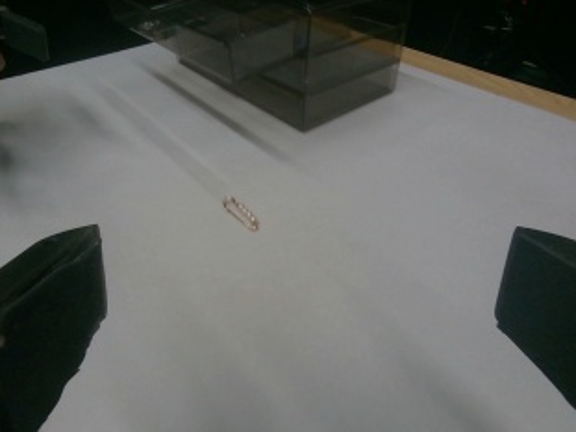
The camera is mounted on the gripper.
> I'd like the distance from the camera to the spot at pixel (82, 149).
about 13.9 in
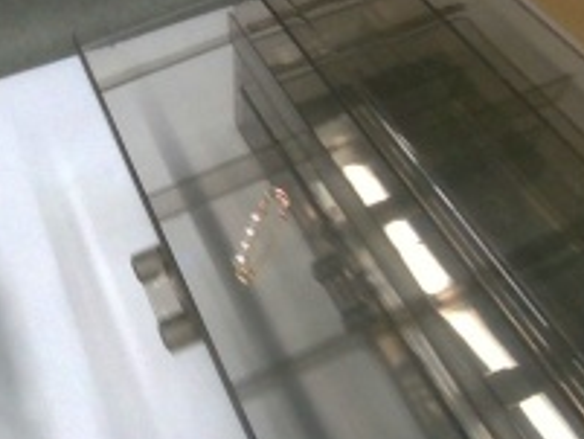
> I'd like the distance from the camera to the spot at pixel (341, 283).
about 11.6 in
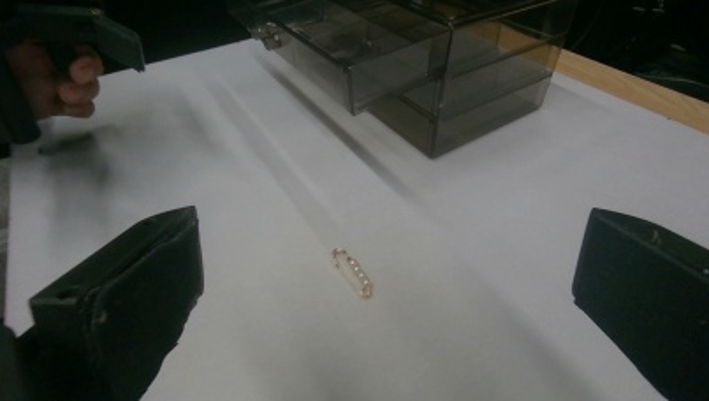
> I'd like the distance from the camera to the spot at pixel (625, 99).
about 15.8 in
